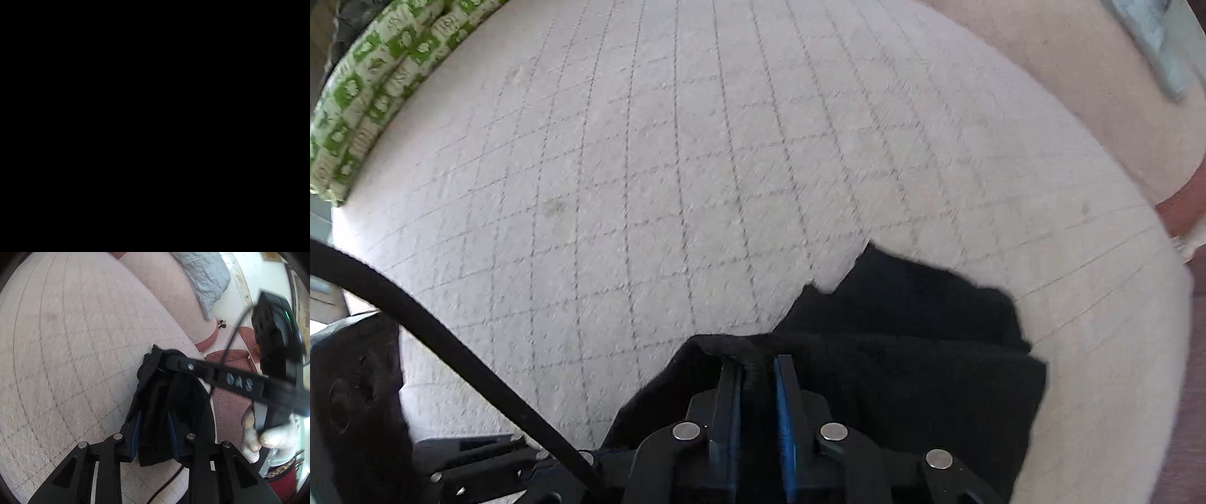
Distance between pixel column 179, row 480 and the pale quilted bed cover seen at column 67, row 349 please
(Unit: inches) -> Approximately 12.0 inches
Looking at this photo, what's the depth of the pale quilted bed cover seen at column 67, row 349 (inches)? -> Approximately 4.1 inches
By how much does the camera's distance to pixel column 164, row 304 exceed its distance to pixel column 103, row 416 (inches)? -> Approximately 14.1 inches
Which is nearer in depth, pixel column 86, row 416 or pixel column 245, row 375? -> Pixel column 245, row 375
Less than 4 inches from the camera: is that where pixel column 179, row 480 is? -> No
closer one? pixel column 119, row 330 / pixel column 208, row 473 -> Pixel column 208, row 473
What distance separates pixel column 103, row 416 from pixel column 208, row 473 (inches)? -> Approximately 4.5 inches
